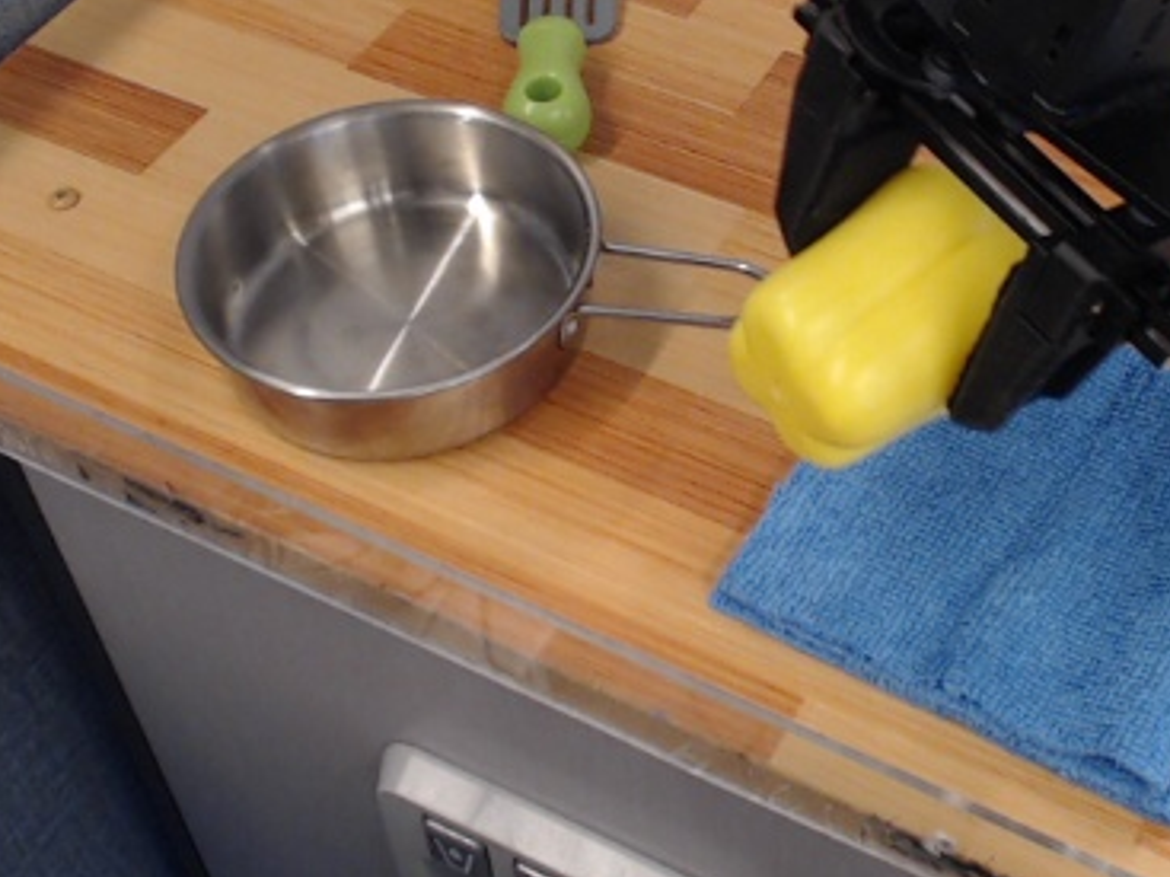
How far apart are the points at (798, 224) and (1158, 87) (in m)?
0.077
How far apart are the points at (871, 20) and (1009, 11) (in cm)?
3.8
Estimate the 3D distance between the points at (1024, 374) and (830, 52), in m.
0.068
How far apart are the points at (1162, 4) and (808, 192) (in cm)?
8.4
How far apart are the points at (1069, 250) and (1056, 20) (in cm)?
3.9
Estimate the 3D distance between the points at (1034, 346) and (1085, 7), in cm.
6.2
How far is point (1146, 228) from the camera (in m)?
0.329
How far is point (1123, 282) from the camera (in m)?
0.327
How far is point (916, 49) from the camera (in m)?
0.360
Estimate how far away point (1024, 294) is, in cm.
33.6
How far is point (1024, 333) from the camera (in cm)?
33.9
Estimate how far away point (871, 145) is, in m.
0.375
